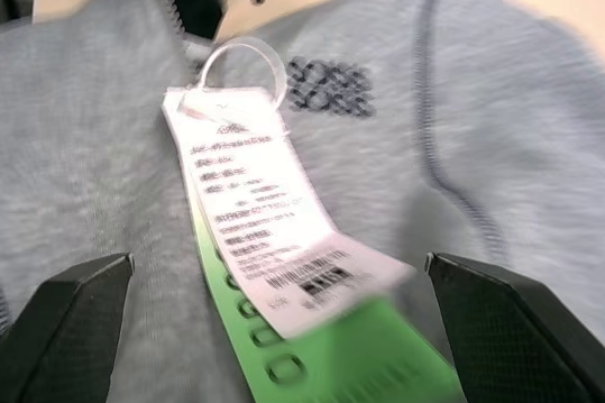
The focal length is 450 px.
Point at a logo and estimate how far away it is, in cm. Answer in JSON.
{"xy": [322, 85], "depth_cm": 17.9}
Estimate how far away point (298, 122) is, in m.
0.17
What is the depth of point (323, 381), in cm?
9.8
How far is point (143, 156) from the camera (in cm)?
14.6
